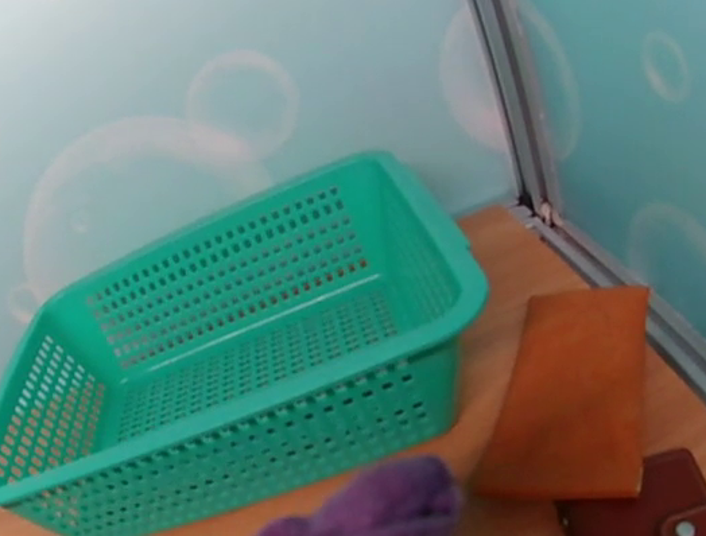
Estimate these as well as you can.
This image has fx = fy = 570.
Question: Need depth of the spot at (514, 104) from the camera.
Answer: 51 centimeters

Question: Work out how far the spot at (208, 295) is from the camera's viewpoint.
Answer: 49 centimeters

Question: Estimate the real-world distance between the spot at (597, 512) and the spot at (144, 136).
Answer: 46 centimeters

